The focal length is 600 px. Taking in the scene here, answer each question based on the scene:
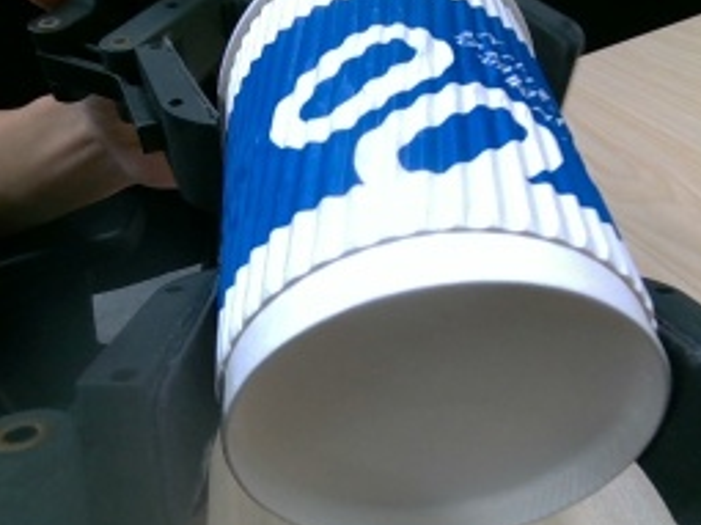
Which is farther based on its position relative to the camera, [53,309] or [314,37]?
[53,309]

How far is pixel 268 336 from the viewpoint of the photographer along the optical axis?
63mm

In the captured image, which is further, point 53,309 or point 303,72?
point 53,309

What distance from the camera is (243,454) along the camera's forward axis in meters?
0.072

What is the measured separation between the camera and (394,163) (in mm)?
69

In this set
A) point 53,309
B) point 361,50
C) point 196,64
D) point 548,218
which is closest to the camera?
point 548,218

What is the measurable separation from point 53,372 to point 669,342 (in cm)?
42.4

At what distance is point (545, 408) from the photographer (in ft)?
0.241

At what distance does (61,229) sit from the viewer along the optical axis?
1.223 ft

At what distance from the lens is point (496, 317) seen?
62 millimetres

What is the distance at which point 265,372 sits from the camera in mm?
64

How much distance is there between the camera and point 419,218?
0.206 feet

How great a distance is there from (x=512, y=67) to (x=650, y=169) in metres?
0.292

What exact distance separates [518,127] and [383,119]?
0.055 ft

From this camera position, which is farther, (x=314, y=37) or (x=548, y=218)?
(x=314, y=37)

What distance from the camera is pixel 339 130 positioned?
76 mm

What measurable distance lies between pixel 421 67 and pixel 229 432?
0.174 ft

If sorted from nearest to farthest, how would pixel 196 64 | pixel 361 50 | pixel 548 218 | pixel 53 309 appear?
pixel 548 218
pixel 361 50
pixel 196 64
pixel 53 309

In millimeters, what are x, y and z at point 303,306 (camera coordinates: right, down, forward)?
(-5, 5, 62)

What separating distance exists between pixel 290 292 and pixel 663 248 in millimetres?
264

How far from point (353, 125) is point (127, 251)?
0.321 m

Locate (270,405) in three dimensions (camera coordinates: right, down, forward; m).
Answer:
(-0.009, 0.016, 0.068)

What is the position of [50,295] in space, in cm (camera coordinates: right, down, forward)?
(-19.5, 2.2, 39.1)
